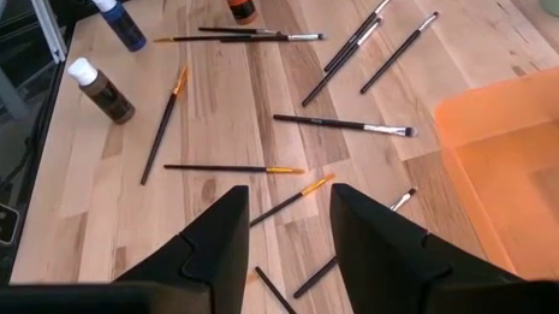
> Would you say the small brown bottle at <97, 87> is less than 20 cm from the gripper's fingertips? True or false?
False
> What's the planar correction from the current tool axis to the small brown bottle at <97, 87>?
20.5 cm to the left, 5.9 cm down
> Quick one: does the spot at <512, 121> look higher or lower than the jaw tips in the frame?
Higher
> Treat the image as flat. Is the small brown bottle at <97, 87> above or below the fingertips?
Above
